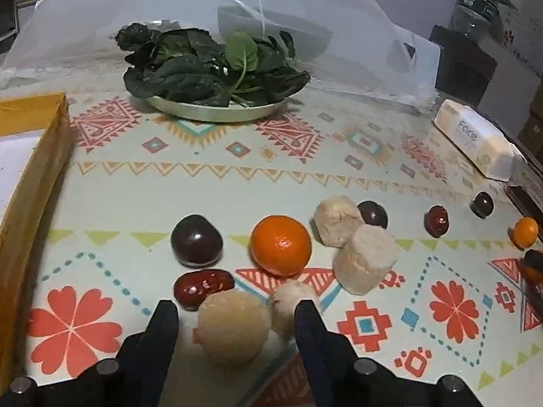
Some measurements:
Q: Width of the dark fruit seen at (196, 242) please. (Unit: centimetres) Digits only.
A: 3.0
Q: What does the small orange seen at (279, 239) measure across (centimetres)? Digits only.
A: 3.5
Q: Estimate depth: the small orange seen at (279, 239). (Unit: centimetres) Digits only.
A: 15.9
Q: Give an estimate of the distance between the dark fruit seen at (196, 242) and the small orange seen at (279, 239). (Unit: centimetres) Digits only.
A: 4.4
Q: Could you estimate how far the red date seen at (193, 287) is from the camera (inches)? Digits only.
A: 5.7
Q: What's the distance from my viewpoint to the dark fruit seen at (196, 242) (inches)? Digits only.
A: 6.3
